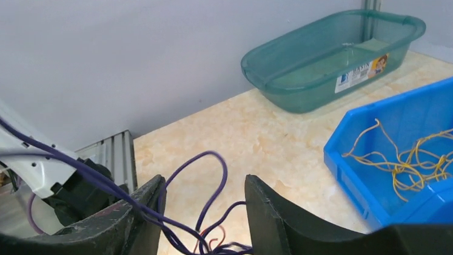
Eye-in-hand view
Is the separation between the blue bin at (428, 110) and the tool tip below 0.7 m?

yes

